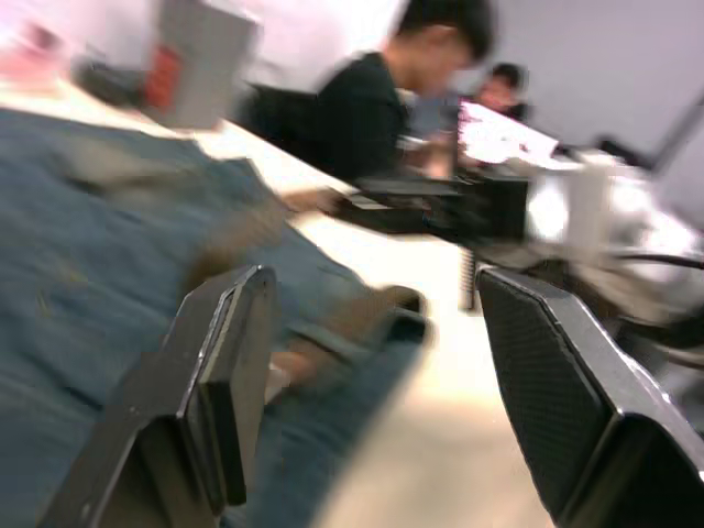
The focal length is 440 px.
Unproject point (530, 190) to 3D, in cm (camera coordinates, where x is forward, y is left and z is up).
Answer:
(19.9, -8.3, 3.3)

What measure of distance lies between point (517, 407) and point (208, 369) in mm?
56

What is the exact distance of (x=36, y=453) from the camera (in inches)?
7.30

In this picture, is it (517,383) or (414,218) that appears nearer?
(517,383)

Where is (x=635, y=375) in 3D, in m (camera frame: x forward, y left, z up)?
(0.059, -0.040, -0.016)

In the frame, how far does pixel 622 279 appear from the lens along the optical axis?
9.31 inches

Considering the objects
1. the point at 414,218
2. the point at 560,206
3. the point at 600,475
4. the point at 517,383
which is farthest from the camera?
the point at 414,218

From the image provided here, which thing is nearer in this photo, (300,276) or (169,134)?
(300,276)

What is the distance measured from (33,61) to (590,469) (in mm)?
652

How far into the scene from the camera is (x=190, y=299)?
0.075 meters

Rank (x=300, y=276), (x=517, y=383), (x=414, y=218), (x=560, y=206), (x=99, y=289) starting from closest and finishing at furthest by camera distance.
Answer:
(x=517, y=383), (x=560, y=206), (x=414, y=218), (x=99, y=289), (x=300, y=276)

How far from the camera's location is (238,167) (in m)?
0.504

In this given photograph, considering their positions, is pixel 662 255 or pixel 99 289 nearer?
pixel 662 255

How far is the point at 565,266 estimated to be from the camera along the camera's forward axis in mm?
211

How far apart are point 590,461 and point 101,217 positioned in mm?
381

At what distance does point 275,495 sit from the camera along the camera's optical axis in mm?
210

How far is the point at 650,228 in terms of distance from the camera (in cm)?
23.4

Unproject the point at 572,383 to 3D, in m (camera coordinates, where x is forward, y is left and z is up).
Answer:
(0.062, -0.032, -0.017)

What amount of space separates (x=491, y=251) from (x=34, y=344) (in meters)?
0.243

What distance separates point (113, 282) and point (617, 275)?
0.313 m

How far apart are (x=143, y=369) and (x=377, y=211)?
198mm

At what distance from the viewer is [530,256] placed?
0.209 metres

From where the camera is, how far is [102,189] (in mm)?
389
